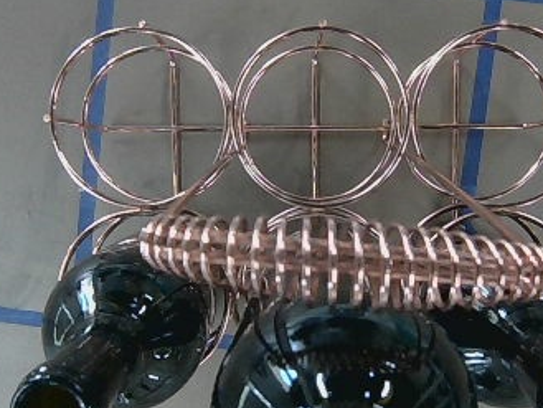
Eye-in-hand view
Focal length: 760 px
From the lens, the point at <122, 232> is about 0.491 m away.
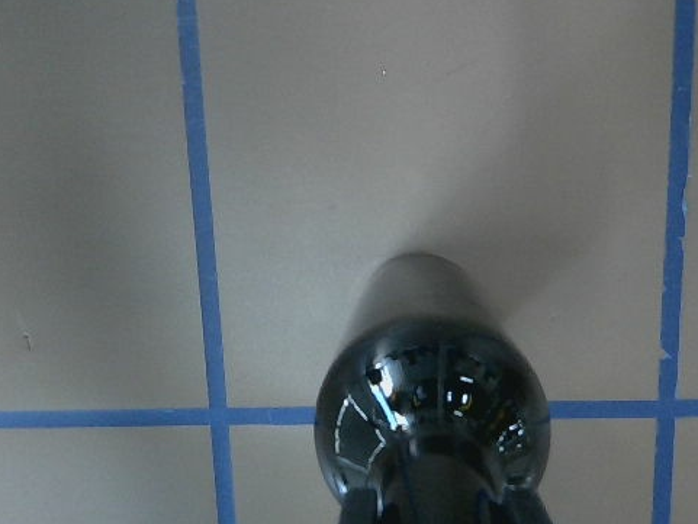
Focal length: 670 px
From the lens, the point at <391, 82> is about 0.334 m away.
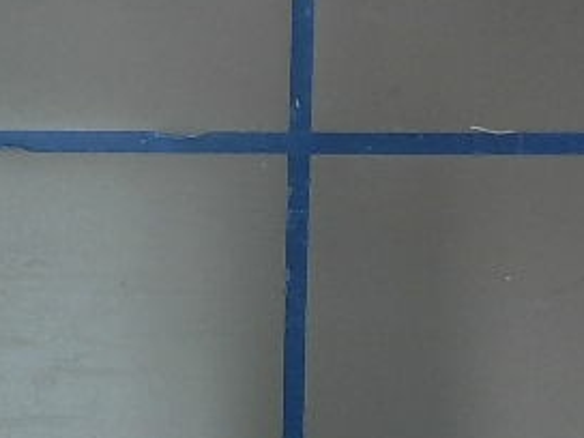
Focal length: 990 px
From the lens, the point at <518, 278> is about 0.465 m away.
